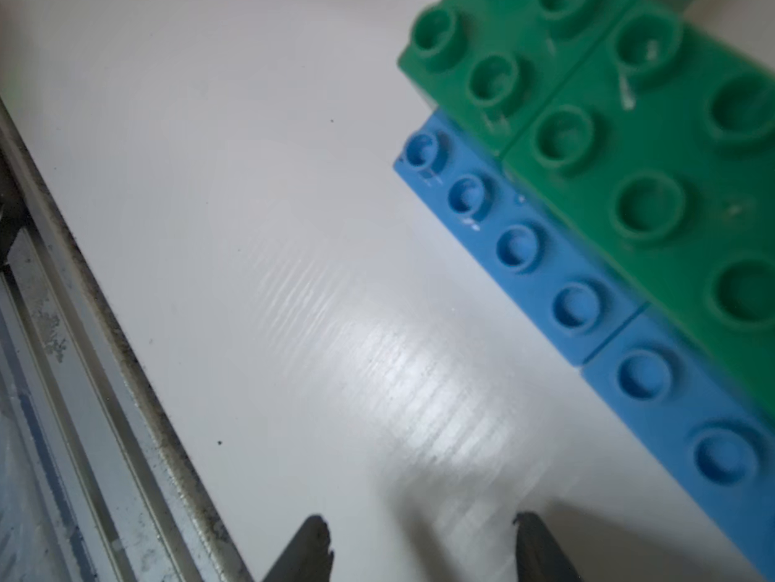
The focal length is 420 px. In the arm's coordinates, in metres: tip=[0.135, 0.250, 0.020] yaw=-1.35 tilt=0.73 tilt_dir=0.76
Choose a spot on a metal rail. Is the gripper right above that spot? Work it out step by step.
Metal rail: at (82, 392)
Where the gripper would land: (439, 522)
Gap right in the image: about -0.171 m
Gap up in the image: about 0.028 m
Image right, in the arm's axes = (cos(yaw), sin(yaw)) = (cos(-1.35), sin(-1.35)) = (0.219, -0.976)
Image up, in the arm's axes = (-sin(yaw), cos(yaw)) = (0.976, 0.219)
Move = gap right * image right + gap up * image up = -0.171 * (0.219, -0.976) + 0.028 * (0.976, 0.219) = (-0.010, 0.173) m
Target = tip + move = (0.135, 0.250) + (-0.010, 0.173) = (0.125, 0.423) m
Distance to move = sqrt((-0.010)^2 + 0.173^2) = 0.173 m
Lined up (within 0.02 m)? 0.173 >= 0.02, so no
